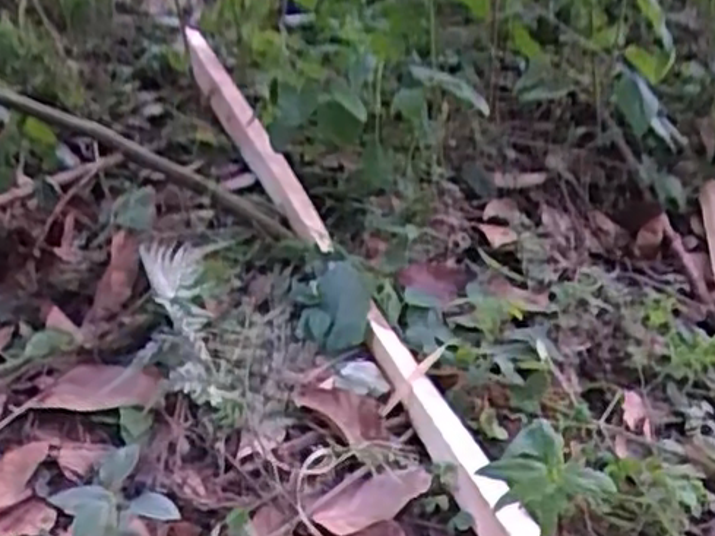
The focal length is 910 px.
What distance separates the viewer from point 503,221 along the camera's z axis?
1086 mm

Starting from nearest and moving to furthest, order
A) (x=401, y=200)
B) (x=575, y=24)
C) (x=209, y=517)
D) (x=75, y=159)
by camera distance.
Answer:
(x=209, y=517) < (x=401, y=200) < (x=75, y=159) < (x=575, y=24)

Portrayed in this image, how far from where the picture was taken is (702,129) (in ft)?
4.044

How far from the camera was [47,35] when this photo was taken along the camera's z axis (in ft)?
4.632

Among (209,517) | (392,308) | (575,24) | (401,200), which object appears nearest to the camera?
(209,517)

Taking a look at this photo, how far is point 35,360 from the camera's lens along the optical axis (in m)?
0.874

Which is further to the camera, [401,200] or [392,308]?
[401,200]

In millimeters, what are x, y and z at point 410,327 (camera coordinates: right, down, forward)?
(51, 57, 869)

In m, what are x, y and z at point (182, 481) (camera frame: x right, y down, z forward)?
(-0.140, 0.172, 0.744)

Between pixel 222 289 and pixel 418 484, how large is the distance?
0.306 metres

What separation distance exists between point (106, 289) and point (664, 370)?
574 mm

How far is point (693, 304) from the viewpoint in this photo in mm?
960

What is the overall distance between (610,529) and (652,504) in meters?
0.043

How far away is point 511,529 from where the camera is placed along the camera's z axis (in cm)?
66.2

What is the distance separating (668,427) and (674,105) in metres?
0.654

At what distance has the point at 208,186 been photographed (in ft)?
3.361

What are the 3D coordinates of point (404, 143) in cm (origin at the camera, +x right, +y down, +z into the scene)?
(6.0, -15.7, 115.4)

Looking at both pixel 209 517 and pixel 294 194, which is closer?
pixel 209 517

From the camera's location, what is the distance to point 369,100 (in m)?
1.073

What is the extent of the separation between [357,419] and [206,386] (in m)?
0.133

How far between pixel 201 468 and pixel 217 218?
36.1 centimetres

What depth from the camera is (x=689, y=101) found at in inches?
51.28
